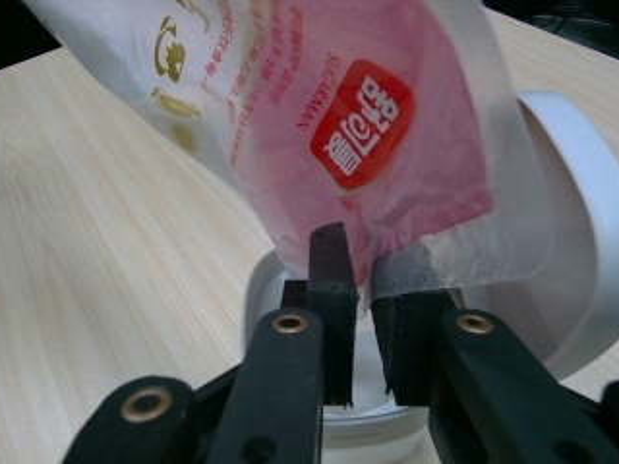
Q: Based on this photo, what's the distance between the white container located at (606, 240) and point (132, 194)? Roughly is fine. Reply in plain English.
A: Straight-line distance, the white container located at (606, 240) to point (132, 194): 343 mm.
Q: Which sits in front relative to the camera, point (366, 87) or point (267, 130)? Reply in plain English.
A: Of the two, point (366, 87) and point (267, 130), the one nearest the camera is point (366, 87).
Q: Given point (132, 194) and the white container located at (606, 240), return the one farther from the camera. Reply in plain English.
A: Looking at point (132, 194) and the white container located at (606, 240), the one further back is point (132, 194).
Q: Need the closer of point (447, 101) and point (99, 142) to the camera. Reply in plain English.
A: Comparing point (447, 101) and point (99, 142), the smaller distance from the camera belongs to point (447, 101).
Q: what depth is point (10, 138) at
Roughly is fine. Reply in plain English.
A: The camera sees point (10, 138) at a depth of 417 mm.
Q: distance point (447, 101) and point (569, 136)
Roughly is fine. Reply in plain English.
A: Point (447, 101) and point (569, 136) are 43 mm apart.
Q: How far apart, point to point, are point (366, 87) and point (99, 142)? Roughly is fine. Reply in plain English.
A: The segment joining point (366, 87) and point (99, 142) has a length of 386 mm.
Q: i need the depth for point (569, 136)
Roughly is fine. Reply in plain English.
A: The distance from the camera to point (569, 136) is 94 mm.
